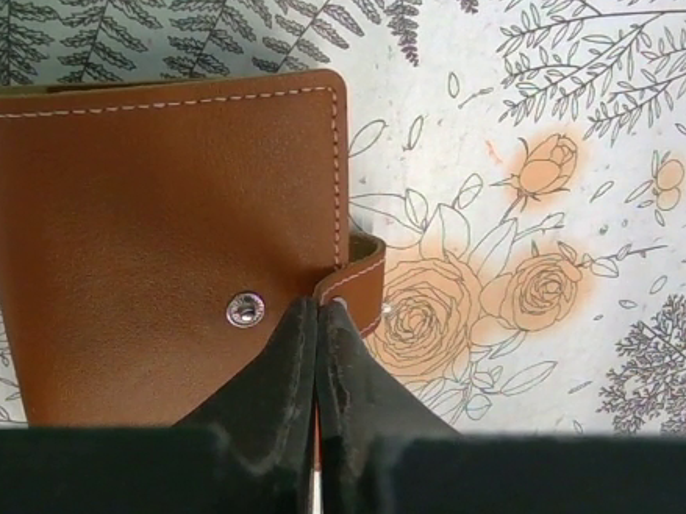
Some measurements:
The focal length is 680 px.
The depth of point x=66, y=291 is 0.143 meters.
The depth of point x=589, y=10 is 0.175 meters.
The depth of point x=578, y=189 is 0.197 meters.
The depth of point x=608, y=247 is 0.209 meters.
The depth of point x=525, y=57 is 0.174 meters.
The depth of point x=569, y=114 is 0.186 meters.
